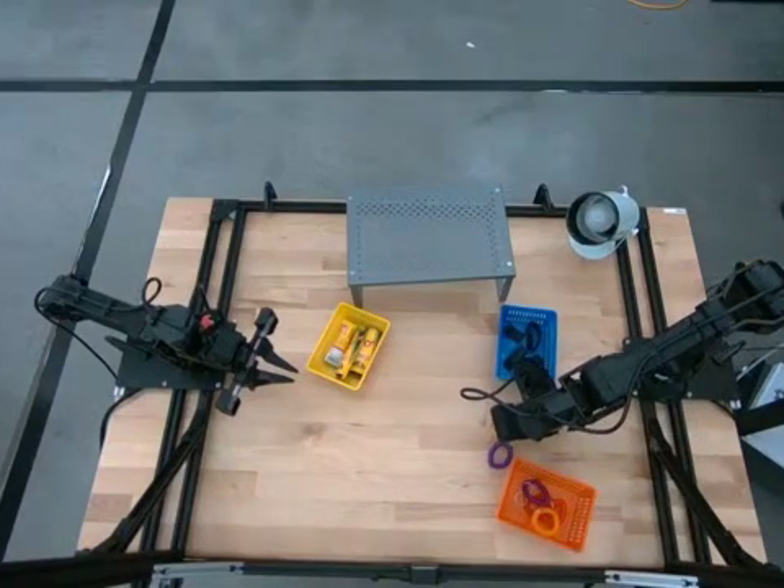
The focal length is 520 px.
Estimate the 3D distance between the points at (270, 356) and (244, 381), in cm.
5.7
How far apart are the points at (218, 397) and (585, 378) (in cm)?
56.7
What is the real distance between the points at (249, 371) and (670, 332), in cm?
63.3
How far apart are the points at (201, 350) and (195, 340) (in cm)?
3.1
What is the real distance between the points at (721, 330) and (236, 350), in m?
0.71
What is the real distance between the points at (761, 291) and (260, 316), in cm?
74.1
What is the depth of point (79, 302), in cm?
89.2
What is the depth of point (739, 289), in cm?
71.3
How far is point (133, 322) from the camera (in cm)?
87.5
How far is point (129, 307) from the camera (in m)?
0.89
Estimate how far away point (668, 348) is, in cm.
71.4
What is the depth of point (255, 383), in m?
0.87
